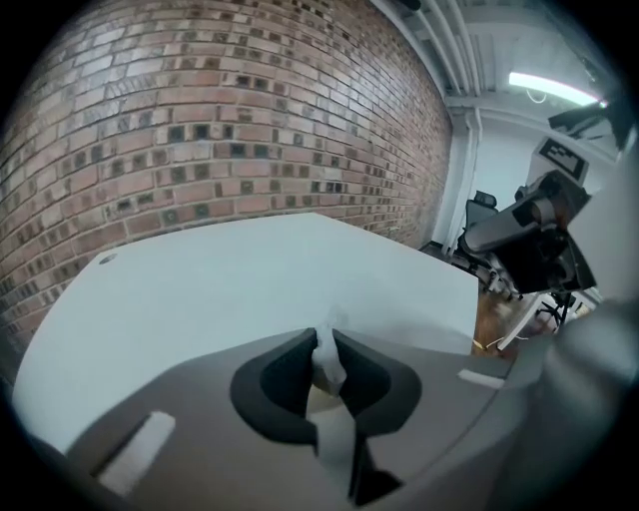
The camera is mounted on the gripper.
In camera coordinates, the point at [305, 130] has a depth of 47.1 cm.
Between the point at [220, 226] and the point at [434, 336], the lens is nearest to the point at [434, 336].
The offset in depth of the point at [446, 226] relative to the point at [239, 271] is 204.2 cm.
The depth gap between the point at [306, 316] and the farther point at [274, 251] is 13.1 cm.
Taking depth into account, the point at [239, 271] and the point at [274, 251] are 8.6 cm apart.
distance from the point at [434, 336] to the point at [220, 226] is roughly 54.6 cm
